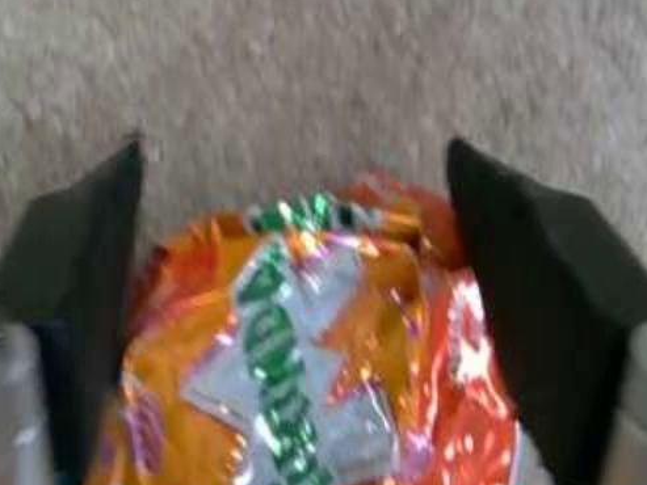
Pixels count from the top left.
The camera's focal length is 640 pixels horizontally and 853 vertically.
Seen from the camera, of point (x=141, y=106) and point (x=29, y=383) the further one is point (x=141, y=106).
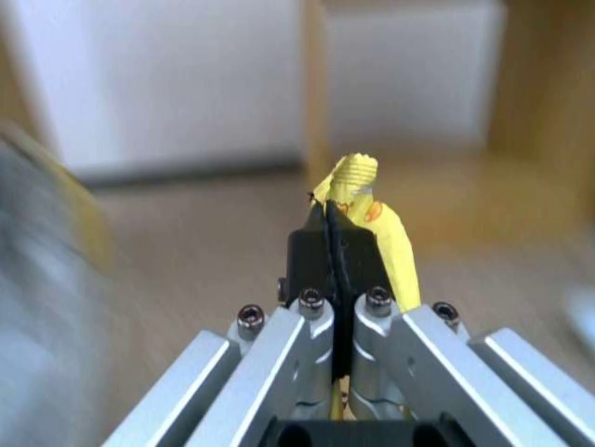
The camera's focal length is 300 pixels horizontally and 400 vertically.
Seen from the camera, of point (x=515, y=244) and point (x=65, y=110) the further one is point (x=65, y=110).
